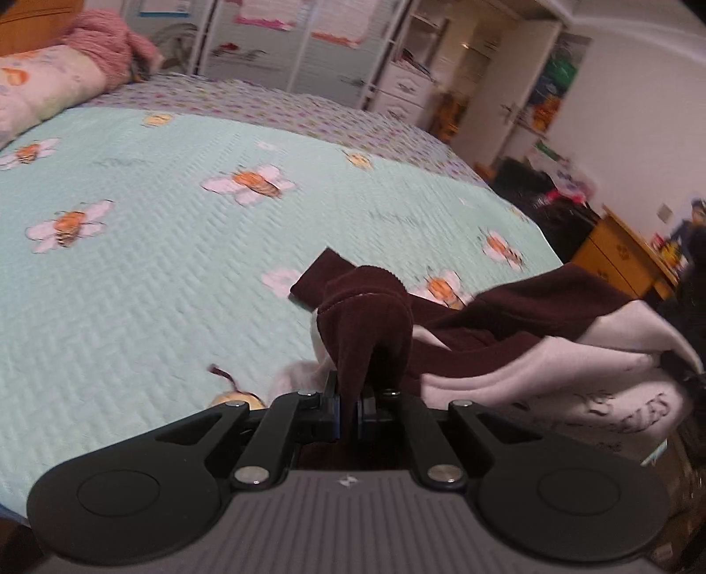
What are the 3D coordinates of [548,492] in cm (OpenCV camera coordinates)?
(4.1, 3.9, 4.8)

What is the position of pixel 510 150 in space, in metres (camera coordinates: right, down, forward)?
(1.336, -1.219, 2.260)

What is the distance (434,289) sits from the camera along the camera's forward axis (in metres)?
0.487

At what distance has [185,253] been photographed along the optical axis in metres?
0.371

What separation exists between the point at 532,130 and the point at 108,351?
288.9cm

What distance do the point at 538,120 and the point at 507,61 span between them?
0.721 meters

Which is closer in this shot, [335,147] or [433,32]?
[335,147]

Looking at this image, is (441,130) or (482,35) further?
(441,130)

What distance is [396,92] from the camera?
204.6 cm

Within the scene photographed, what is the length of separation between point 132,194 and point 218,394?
0.371 m

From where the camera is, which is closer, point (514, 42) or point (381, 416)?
point (381, 416)

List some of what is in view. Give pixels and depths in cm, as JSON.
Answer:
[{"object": "bedspread", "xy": [154, 287], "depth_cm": 31.7}]

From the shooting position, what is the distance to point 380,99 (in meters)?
2.080

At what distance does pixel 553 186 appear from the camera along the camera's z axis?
166.8 cm

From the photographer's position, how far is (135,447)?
62mm

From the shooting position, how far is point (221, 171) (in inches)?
21.69

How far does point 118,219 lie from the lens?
1.219ft

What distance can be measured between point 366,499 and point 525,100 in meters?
2.889
